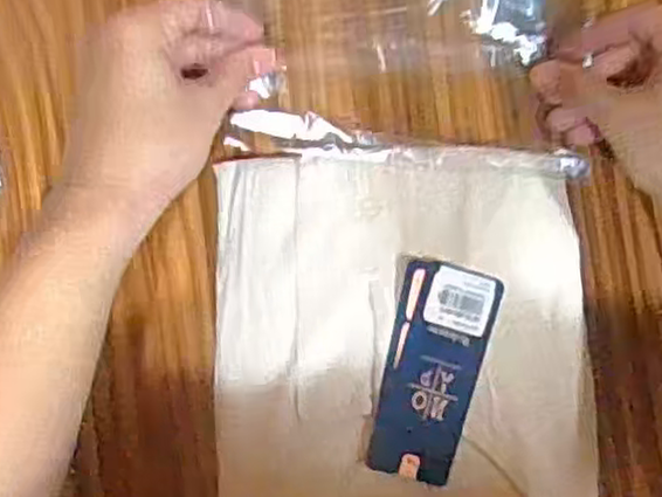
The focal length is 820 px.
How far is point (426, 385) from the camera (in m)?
0.458
